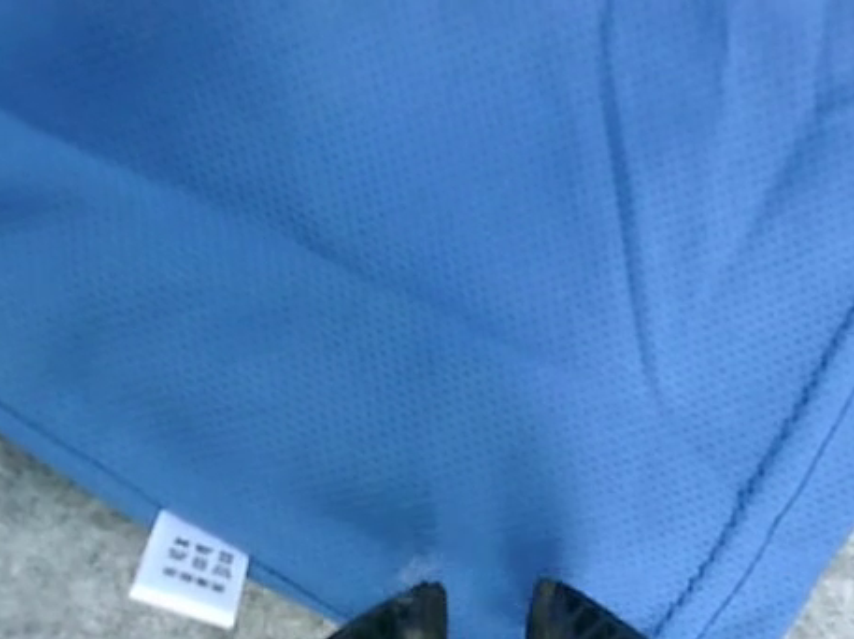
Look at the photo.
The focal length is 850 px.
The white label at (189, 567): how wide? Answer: 17 mm wide.
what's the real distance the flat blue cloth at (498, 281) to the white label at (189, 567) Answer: About 72 mm.
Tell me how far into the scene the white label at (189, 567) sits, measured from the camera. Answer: 145 mm.
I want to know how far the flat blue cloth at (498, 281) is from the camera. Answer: Roughly 143 mm from the viewpoint.
